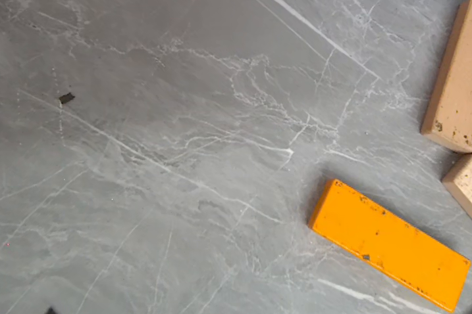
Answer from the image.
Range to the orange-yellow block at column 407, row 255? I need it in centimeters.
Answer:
I'd estimate 23.2 cm.
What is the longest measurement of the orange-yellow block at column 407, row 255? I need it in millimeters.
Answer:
It comes to about 88 mm.
